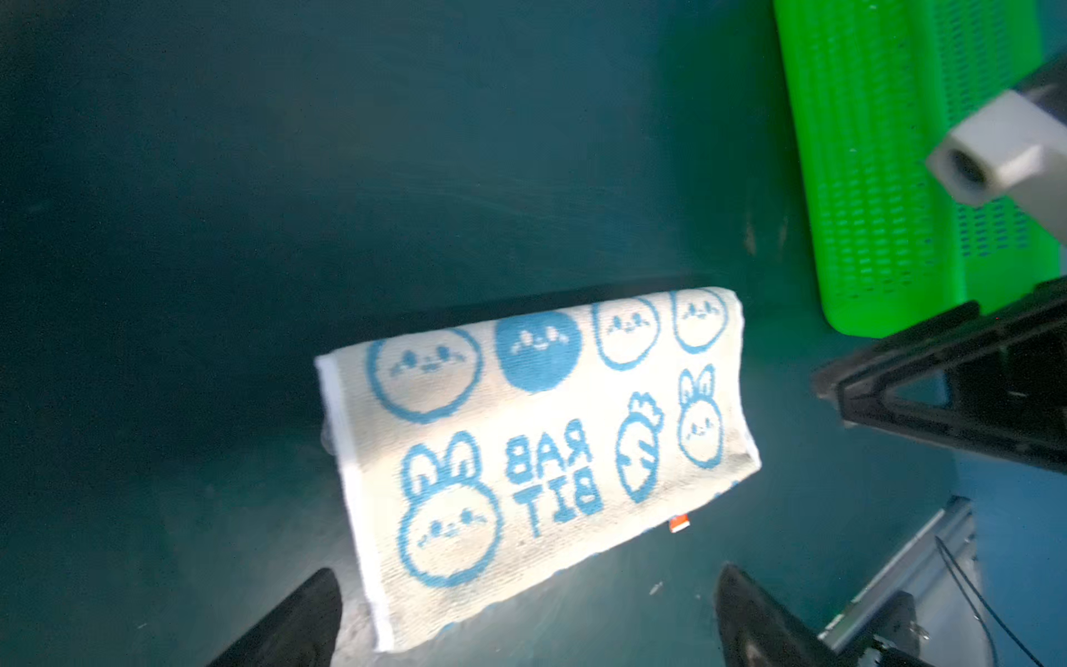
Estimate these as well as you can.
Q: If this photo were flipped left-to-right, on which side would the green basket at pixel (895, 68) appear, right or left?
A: Left
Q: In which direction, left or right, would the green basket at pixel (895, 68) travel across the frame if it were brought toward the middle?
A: Left
